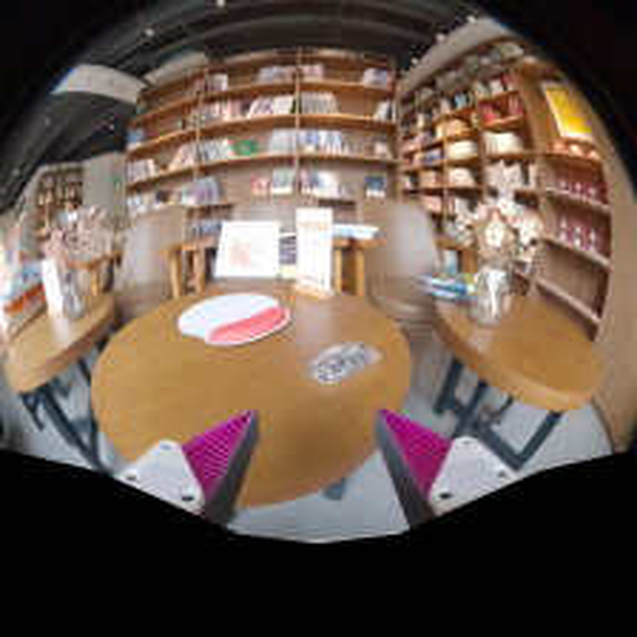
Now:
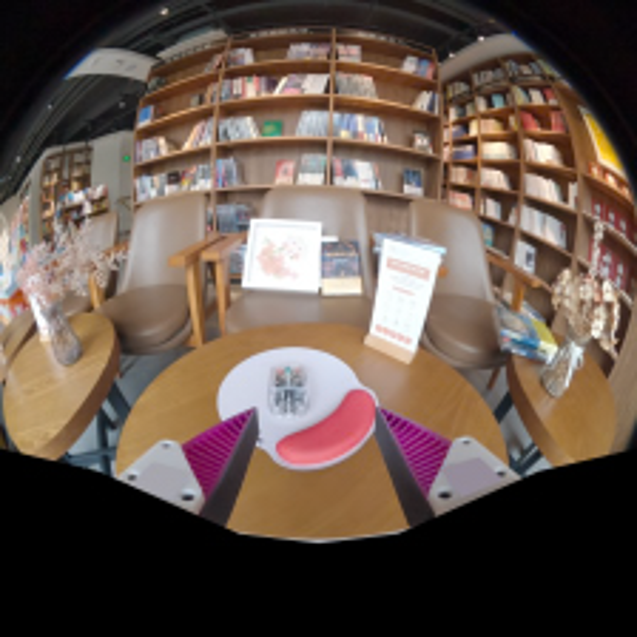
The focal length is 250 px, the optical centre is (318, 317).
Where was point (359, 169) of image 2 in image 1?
[324, 179]
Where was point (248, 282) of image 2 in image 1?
[221, 272]
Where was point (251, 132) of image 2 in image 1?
[228, 152]
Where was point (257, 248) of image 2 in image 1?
[228, 245]
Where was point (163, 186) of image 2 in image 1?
[152, 203]
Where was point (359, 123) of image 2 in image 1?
[322, 137]
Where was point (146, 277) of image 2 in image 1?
[138, 277]
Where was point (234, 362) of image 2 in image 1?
[196, 304]
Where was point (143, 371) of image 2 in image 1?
hidden
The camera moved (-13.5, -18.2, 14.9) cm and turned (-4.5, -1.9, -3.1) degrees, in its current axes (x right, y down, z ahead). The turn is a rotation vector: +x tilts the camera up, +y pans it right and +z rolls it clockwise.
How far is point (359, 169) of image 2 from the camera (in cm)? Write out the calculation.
Same point in image 1: (324, 179)
Lens distortion: too large to triangulate
Depth by eye ≈ 161.7 cm
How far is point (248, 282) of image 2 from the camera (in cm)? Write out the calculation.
Same point in image 1: (221, 272)
Lens distortion: too large to triangulate
Depth by eye ≈ 94.8 cm
